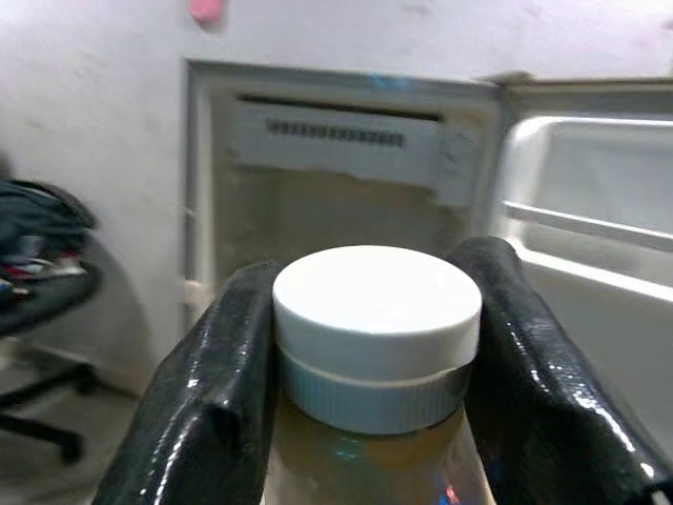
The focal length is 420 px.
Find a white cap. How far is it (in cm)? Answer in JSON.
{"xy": [376, 323], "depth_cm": 6.1}
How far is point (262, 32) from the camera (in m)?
0.946
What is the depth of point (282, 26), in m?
0.935
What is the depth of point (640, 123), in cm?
38.8
